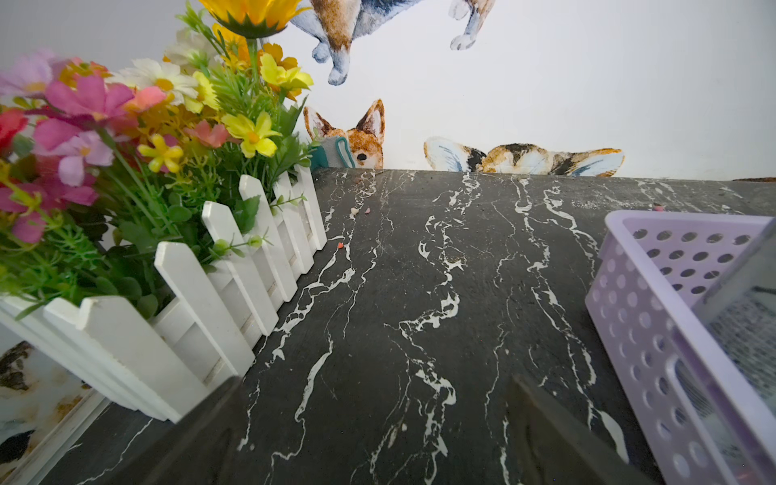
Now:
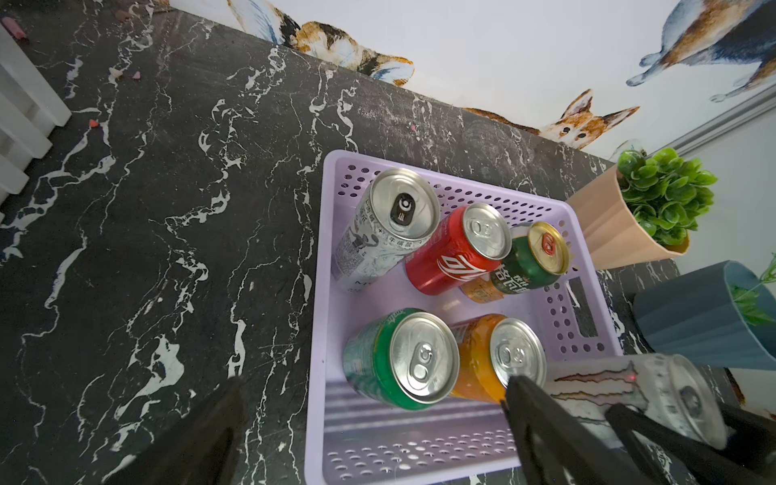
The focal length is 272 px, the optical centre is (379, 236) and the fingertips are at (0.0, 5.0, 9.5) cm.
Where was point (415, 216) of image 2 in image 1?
out of view
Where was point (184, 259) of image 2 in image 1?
[424, 372]
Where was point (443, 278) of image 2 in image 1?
out of view
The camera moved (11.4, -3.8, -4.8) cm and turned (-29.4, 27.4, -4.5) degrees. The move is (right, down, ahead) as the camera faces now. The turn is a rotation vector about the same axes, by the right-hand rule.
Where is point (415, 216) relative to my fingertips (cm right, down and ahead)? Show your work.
Match in image 1: out of view, so can't triangulate
Depth ≈ 19.3 cm
Right of the camera = (x - centre x) * depth / focal length = (415 - 379) * 19.3 / 272 = 2.6 cm
Down from the camera = (y - centre y) * depth / focal length = (216 - 236) * 19.3 / 272 = -1.4 cm
From the fingertips = (right, down, depth) - fingertips = (2.6, -1.4, 19.3) - (0.0, 5.0, 9.5) = (2.6, -6.4, 9.8) cm
If I closed now, would that point be between the fingertips? no
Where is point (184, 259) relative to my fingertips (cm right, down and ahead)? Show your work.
Match in image 1: (424, 372)
Lens distortion: small
Without the rotation = (424, 372) rotated by (29.4, -27.4, 4.5) degrees = (285, 220)
Parallax in x = 285 - 184 = 101 px
Pixels from centre = 285 - 379 = -94 px
Depth = (focal length * move right - pixels from centre * move ahead) / parallax = (272 * 11.4 - (-94) * (-4.8)) / 101 = (3100.8 - 451.2) / 101 = 2649.6 / 101 = 26.2 cm
Right of the camera ≈ -18.9 cm
Down from the camera ≈ 2.1 cm
From the fingertips = (right, down, depth) - fingertips = (-18.9, 2.1, 26.2) - (0.0, 5.0, 9.5) = (-18.9, -2.9, 16.7) cm
If I closed now, would that point be between the fingertips? no
